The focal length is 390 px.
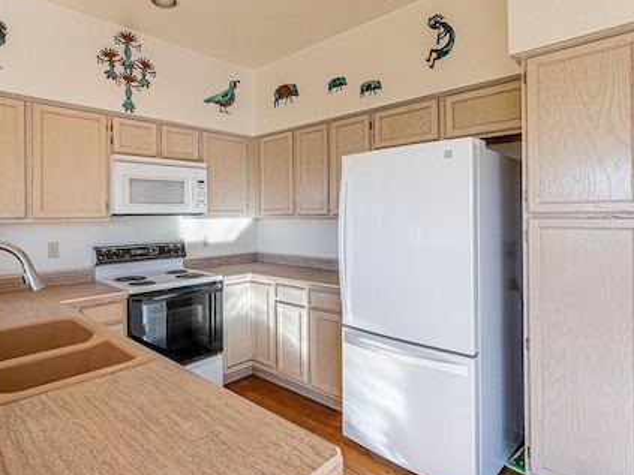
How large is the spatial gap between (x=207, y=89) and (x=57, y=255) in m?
1.73

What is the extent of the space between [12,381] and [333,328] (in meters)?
1.84

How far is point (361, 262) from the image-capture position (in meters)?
2.24

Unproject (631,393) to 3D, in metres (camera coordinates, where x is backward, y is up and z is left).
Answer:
(-1.77, -0.61, -1.24)

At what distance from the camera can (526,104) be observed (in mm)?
1924

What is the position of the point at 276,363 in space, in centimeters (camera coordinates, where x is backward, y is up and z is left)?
(-306, -95, 33)

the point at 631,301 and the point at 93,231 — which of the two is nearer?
the point at 631,301

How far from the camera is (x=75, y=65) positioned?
2.35 metres

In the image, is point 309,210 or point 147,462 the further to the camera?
point 309,210

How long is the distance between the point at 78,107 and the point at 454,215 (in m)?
2.36

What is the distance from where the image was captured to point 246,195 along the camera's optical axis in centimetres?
348

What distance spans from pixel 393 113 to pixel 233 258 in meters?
1.94

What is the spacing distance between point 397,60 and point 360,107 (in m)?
0.39

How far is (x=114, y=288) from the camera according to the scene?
2457 mm

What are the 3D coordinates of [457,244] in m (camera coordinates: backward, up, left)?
(-1.91, -0.03, -0.64)

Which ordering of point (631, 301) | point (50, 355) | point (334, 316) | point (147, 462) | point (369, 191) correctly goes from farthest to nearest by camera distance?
point (334, 316) > point (369, 191) > point (631, 301) > point (50, 355) > point (147, 462)

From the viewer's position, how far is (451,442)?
2.01 metres

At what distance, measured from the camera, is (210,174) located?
3.20 meters

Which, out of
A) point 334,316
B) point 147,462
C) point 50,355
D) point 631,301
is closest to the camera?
point 147,462

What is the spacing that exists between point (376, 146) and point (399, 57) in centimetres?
59

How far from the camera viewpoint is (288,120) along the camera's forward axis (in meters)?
3.28

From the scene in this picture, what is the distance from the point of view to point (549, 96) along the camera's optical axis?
1.86 metres

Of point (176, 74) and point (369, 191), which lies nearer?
point (369, 191)
